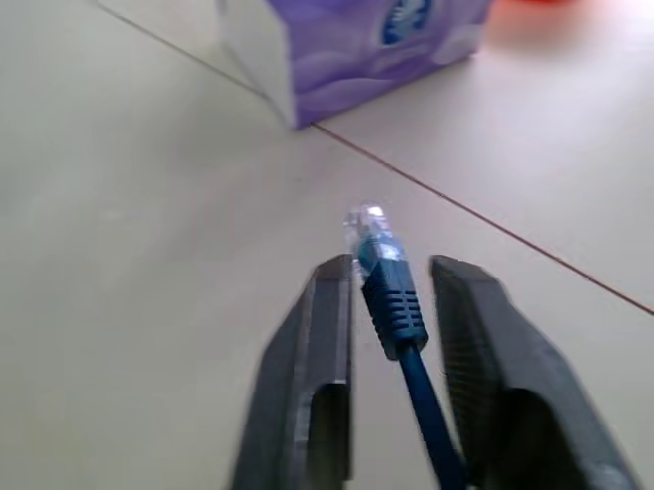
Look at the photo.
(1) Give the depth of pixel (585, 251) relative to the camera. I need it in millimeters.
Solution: approx. 173 mm
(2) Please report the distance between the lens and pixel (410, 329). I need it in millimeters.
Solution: approx. 88 mm
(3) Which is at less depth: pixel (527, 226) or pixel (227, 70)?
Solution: pixel (527, 226)
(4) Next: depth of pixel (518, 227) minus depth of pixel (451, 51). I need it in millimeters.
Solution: approx. -62 mm
